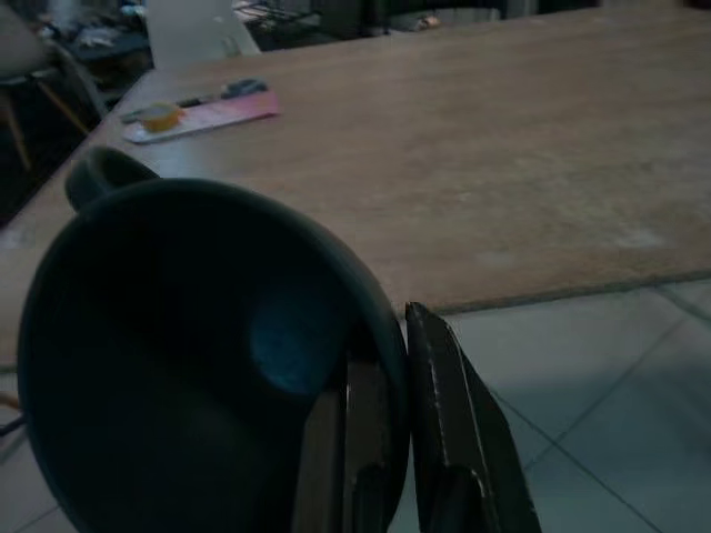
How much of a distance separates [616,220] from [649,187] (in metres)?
0.054

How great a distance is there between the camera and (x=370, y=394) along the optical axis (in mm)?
74

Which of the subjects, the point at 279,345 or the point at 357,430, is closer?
the point at 357,430

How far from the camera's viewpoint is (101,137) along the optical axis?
22.02 inches

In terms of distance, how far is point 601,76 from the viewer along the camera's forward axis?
516mm

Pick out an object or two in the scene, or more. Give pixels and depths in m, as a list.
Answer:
- dark cup (178, 355): 0.140 m

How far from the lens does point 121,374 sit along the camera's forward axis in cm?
12.7

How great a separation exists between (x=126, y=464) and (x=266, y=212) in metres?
0.082

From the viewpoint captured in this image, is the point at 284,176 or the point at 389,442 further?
the point at 284,176

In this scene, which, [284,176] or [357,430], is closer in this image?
[357,430]

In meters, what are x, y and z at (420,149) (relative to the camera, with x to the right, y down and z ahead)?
(0.058, -0.109, 0.429)

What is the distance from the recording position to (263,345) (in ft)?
0.472

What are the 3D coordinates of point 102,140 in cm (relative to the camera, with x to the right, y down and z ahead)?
(-31.2, -15.2, 55.3)

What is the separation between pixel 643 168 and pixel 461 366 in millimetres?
351

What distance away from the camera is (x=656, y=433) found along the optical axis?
875mm

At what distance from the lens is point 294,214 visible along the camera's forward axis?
3.58 inches

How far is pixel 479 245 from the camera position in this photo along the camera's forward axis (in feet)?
0.995

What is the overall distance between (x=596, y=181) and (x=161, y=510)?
0.350 meters
